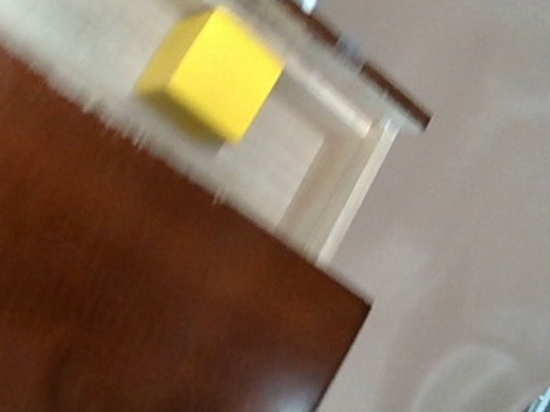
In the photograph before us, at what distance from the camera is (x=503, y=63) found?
69.8 cm

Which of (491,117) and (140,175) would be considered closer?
(140,175)

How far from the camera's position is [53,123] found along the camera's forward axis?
26.2 centimetres

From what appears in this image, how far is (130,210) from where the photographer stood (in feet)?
0.930

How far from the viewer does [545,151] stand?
745 millimetres

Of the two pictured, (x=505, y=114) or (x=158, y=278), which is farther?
(x=505, y=114)

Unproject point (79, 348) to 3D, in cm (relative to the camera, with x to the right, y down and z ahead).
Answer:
(-8.3, 6.0, 27.7)

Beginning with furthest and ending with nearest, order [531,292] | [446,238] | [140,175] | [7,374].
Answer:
[531,292] > [446,238] > [140,175] > [7,374]

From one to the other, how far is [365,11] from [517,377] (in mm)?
433

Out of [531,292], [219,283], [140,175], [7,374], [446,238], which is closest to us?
[7,374]

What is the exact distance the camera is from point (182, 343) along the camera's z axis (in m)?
0.305

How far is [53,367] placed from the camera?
0.888 feet

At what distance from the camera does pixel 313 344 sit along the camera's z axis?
0.347m

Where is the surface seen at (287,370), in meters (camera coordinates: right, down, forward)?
(0.006, 0.083, 0.340)

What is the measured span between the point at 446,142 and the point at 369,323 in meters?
0.185

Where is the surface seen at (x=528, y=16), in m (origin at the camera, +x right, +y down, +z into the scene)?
(0.240, -0.181, 0.707)

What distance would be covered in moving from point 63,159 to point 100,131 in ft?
0.063

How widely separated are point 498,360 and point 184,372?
1.729 ft

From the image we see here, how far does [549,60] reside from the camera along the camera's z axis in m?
0.732

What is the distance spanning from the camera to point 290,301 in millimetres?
336

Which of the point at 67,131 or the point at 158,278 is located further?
the point at 158,278

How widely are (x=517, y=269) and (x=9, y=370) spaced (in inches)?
23.74

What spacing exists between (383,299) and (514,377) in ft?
0.723
